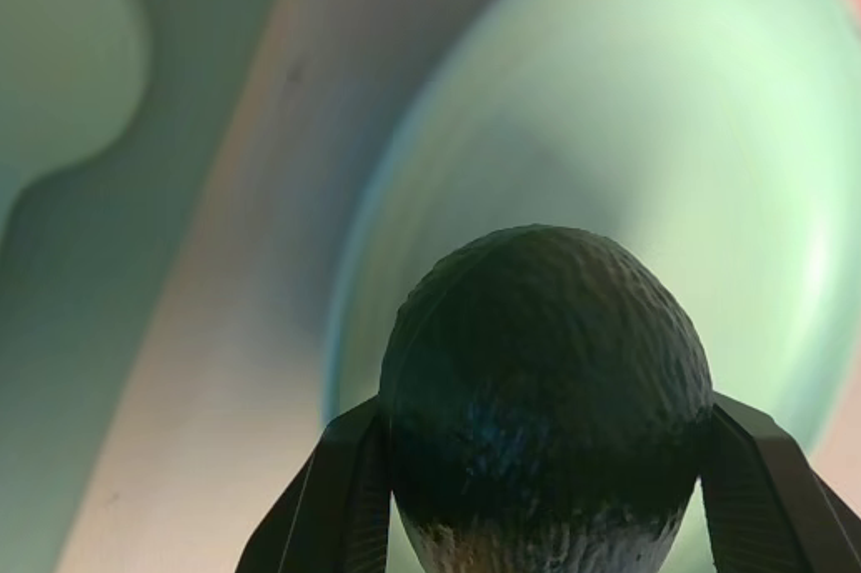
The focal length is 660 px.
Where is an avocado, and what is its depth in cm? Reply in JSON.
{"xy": [545, 400], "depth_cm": 9.3}
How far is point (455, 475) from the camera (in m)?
0.10
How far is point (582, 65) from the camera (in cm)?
14.3
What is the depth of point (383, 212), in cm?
13.2
